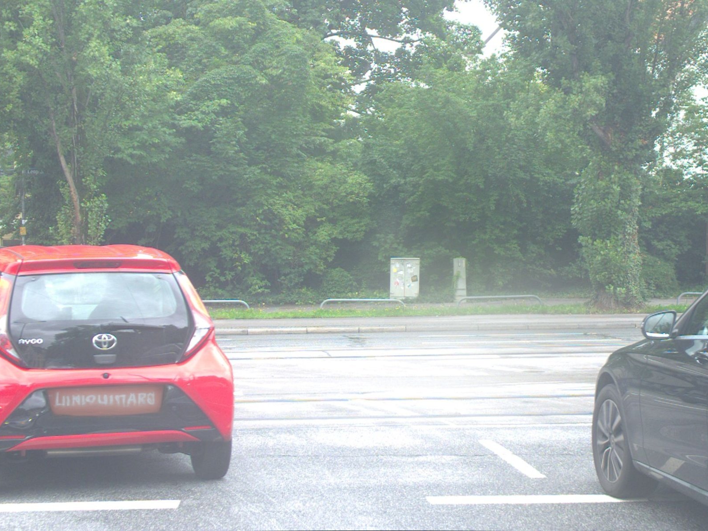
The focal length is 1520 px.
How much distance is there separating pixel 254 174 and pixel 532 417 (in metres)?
25.1

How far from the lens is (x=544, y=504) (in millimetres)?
8636

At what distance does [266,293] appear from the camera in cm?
3799

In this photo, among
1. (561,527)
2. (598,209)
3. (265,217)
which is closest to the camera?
(561,527)

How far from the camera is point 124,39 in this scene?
31344 mm

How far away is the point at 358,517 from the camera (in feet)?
27.2

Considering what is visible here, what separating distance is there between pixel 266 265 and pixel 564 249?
8.13 m

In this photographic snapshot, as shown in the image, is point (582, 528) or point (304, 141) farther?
point (304, 141)

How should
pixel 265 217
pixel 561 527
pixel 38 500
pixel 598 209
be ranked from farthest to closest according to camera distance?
pixel 265 217 → pixel 598 209 → pixel 38 500 → pixel 561 527

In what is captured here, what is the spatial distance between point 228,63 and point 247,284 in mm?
6152

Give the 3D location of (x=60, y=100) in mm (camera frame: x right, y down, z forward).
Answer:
(-5915, -3302, 30637)

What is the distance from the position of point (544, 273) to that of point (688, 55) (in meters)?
9.57

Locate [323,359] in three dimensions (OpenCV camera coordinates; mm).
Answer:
(-391, 1194, 19362)

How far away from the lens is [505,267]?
1503 inches

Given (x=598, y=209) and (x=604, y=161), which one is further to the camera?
(x=604, y=161)

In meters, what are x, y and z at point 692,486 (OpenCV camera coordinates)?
(1.79, 1.16, 8.02)

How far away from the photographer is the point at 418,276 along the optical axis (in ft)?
121

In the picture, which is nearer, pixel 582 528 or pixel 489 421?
pixel 582 528

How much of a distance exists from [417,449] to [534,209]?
27.9 metres

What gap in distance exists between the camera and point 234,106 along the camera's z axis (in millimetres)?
37351

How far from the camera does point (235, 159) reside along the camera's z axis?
1456 inches

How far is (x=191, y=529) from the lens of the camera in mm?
8067

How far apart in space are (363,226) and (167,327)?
2989cm
